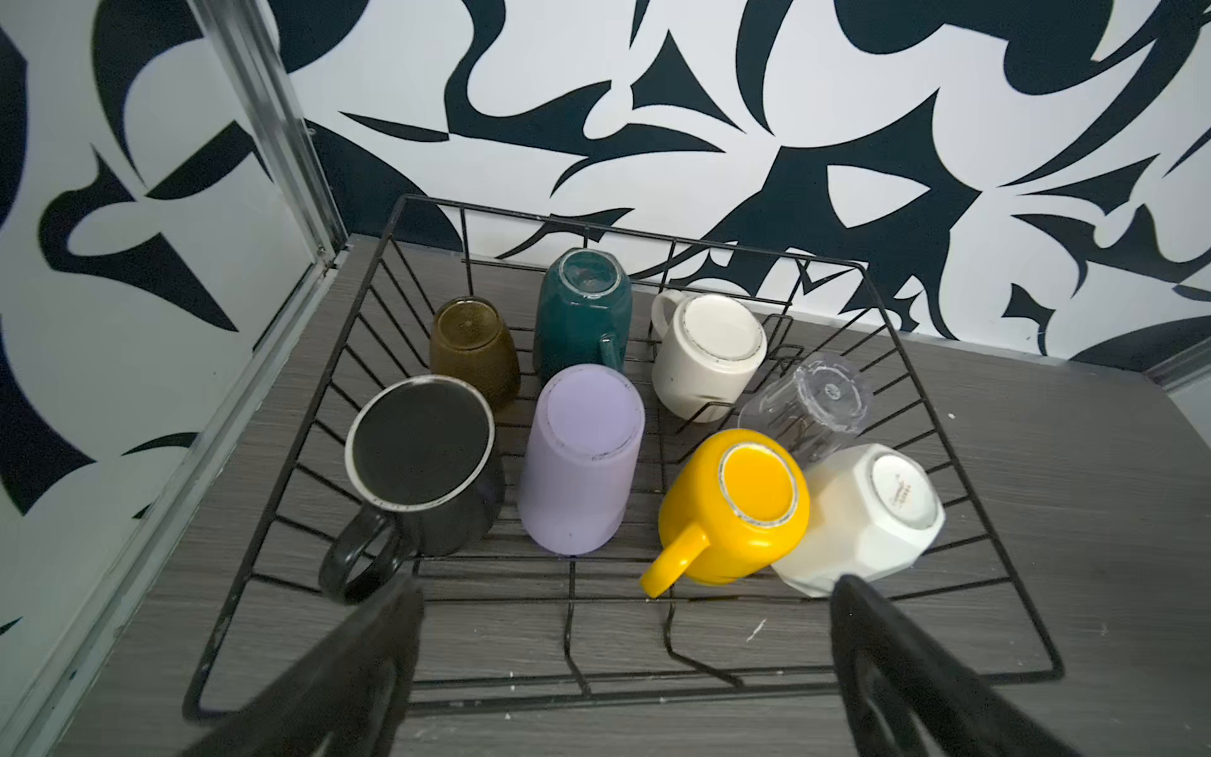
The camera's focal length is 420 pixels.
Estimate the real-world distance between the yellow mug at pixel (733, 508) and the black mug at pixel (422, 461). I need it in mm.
179 mm
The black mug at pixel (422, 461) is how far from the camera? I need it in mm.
Approximately 237 mm.
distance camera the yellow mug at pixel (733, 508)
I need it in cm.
Around 24.4 cm.
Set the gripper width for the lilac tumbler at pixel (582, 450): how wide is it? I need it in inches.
Around 2.5 in, I'd say.
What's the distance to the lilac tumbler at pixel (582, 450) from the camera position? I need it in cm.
Estimated at 22.3 cm.
